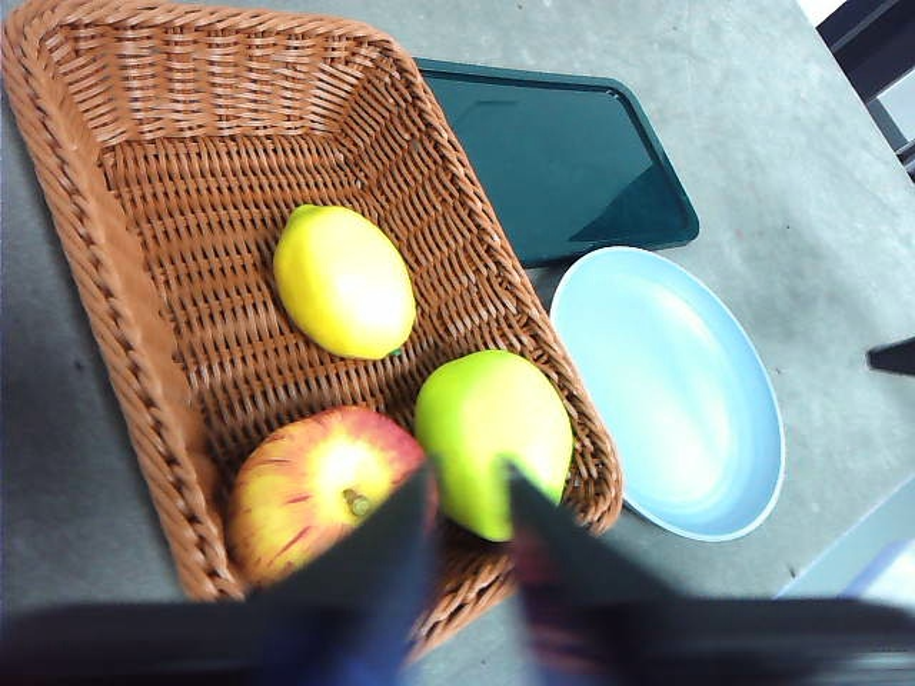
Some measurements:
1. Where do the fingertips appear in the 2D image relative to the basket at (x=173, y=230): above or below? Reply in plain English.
The fingertips appear below the basket at (x=173, y=230) in the 2D image.
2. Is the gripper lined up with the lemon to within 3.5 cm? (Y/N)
N
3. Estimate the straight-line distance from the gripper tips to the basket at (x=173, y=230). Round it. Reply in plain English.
The basket sits 24 cm from the gripper's fingertips.
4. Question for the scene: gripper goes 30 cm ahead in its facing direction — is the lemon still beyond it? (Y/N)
N
